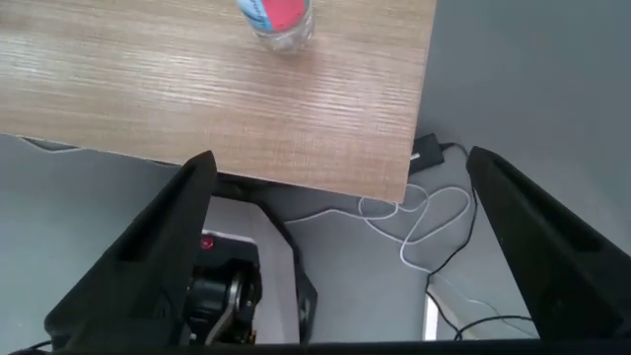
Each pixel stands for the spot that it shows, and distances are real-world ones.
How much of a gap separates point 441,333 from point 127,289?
3.525 ft

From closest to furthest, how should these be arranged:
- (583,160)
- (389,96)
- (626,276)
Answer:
1. (626,276)
2. (389,96)
3. (583,160)

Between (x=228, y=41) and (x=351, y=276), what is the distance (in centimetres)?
83.4

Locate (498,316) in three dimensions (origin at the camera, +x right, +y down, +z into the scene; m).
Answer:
(0.548, 0.426, 0.952)

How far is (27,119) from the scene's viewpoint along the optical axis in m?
0.318

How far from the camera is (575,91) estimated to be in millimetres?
970

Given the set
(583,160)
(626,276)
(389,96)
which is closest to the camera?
(626,276)

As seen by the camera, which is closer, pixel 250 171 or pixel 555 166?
pixel 250 171

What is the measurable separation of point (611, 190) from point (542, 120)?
11.59 inches

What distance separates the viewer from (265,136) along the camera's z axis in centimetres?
30.5

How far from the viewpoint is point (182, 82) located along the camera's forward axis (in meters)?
0.310

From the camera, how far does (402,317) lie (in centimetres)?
97.2

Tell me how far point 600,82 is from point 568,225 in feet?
4.025

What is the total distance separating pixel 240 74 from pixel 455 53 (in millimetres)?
909

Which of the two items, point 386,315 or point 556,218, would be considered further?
point 386,315

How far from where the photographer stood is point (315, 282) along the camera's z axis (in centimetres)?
99.8

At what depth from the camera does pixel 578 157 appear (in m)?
0.976

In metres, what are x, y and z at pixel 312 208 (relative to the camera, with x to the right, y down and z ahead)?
(-0.009, 0.107, 0.997)

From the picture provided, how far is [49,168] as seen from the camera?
106.4cm

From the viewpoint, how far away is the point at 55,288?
3.368 feet

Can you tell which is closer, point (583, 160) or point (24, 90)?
point (24, 90)

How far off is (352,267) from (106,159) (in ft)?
2.877

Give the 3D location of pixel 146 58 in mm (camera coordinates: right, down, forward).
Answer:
(-164, -112, 312)
